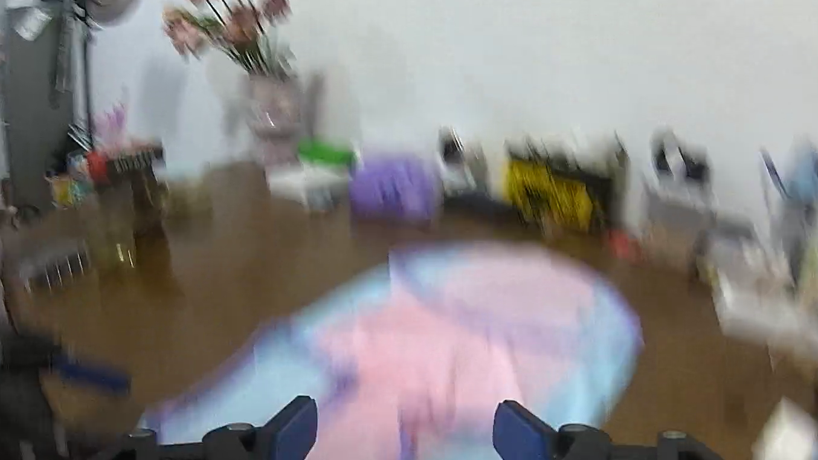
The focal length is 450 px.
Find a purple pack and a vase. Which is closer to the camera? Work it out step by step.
Purple pack: at (391, 185), depth ≈ 70.5 cm
Vase: at (273, 114), depth ≈ 97.8 cm
Comparison: 70.5 < 97.8
Answer: purple pack
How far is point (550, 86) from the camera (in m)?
0.73
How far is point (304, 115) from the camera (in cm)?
111.3
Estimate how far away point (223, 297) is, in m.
0.49
